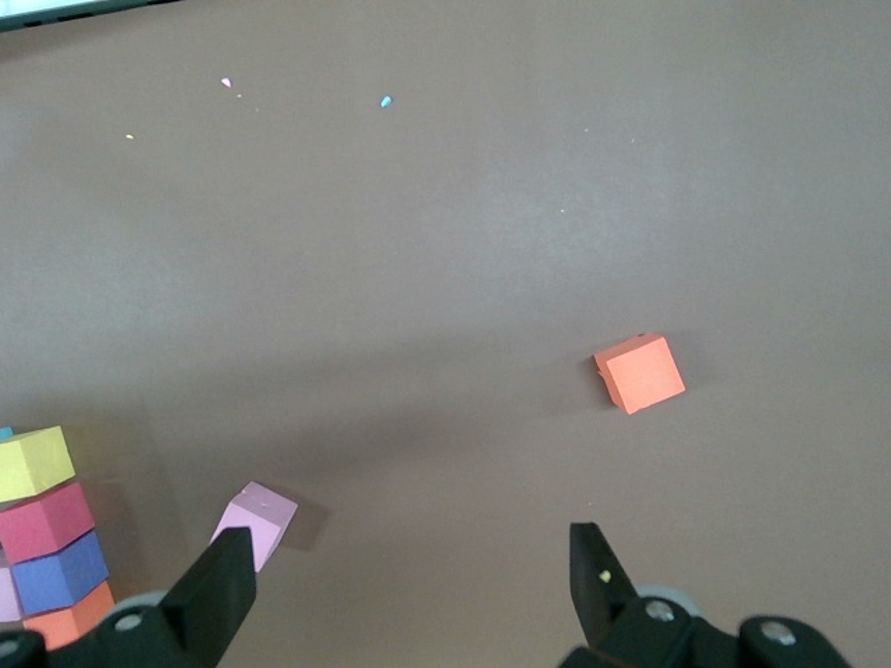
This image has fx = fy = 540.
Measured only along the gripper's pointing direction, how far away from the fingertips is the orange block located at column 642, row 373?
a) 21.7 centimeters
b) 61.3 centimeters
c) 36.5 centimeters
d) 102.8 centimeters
c)
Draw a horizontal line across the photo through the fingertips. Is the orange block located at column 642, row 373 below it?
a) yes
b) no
b)
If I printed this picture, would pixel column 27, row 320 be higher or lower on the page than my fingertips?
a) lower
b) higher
b)
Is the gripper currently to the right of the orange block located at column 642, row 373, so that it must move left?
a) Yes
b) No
b)
